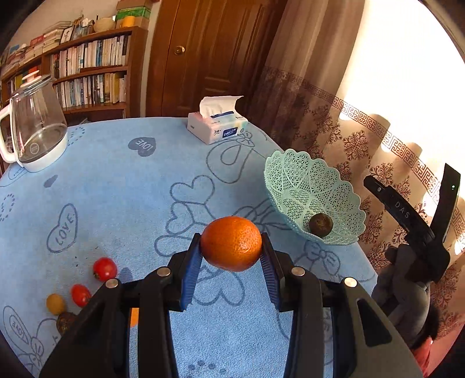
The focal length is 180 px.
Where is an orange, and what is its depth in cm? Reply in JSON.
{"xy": [231, 240], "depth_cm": 9.7}
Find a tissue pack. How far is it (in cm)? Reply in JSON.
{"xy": [210, 126], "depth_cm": 37.0}
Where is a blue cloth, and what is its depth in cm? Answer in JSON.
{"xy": [130, 192], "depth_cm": 25.0}
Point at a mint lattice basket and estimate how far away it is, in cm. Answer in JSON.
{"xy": [302, 187], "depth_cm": 36.0}
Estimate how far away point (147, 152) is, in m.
0.328
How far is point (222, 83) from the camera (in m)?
1.137
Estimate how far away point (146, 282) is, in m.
0.064
